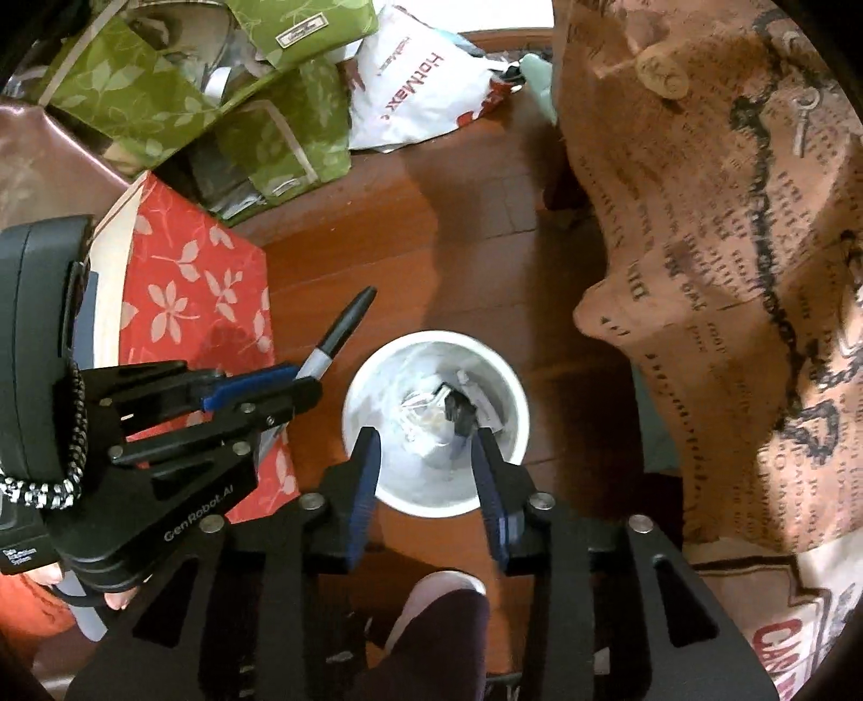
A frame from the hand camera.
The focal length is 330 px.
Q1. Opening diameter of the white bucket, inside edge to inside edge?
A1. Approx. 17.0 cm

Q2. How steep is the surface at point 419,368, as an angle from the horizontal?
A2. Approx. 83°

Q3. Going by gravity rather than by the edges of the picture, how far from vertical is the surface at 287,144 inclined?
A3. Approx. 5°

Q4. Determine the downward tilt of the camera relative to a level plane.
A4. Approx. 76°

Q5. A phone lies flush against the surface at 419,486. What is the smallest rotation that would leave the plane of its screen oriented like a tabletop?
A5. Approx. 88°

